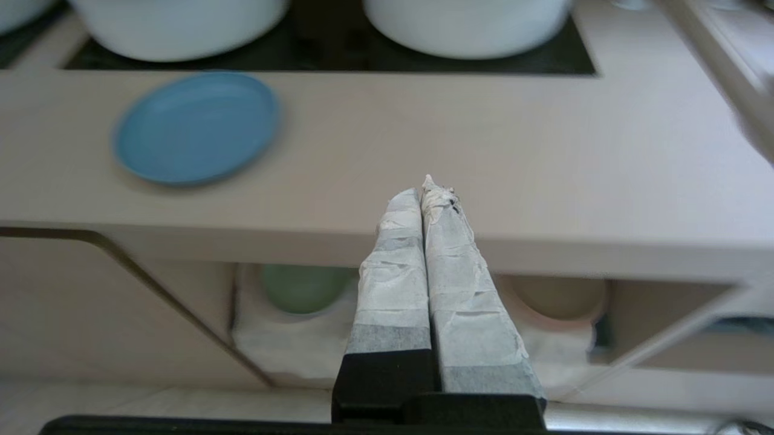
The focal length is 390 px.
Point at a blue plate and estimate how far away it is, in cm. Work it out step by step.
Location: (197, 128)
Opposite edges: (117, 157), (277, 103)
Size in the image = sqrt((277 - 117)^2 + (157 - 103)^2) = 169 px
Real size: about 19.1 cm
Distance = focal length * real size / size in the image = 390 * 19.1 / 169 = 44.1 cm
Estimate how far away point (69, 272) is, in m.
0.483
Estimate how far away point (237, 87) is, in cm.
50.9
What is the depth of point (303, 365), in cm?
84.0
